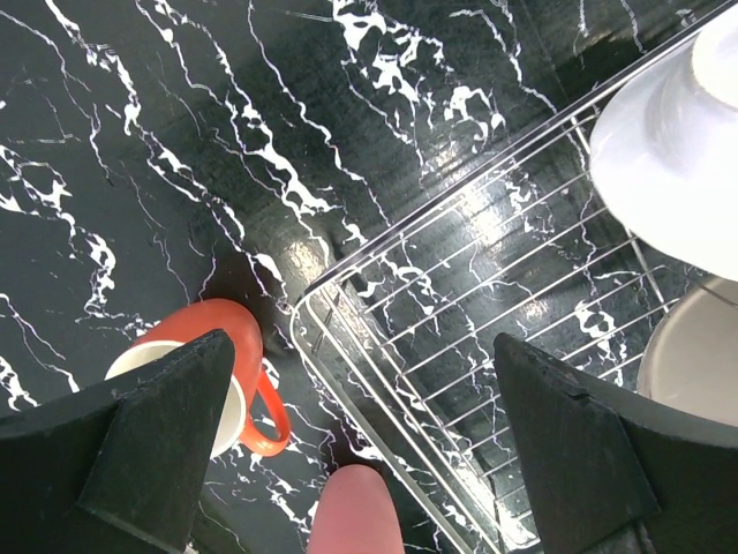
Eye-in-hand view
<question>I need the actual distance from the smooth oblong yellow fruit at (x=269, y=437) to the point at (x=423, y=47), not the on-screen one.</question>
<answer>I don't see any smooth oblong yellow fruit in this image.</answer>
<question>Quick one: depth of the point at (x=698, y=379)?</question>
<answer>259 millimeters</answer>
